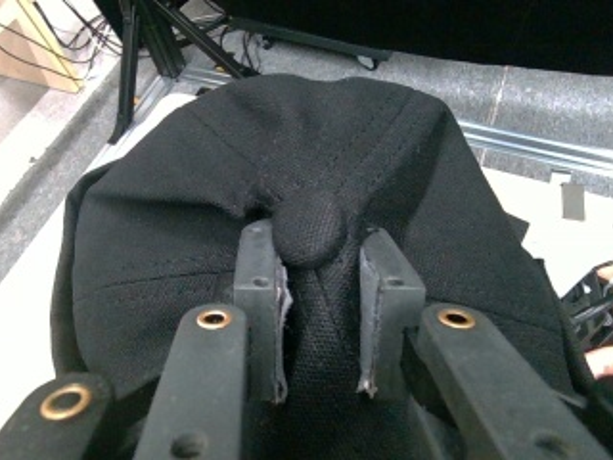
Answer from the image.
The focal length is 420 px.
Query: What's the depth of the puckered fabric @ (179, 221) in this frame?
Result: 120 mm
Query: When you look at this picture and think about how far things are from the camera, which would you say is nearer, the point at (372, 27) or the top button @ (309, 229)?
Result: the top button @ (309, 229)
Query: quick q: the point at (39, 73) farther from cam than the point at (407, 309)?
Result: yes
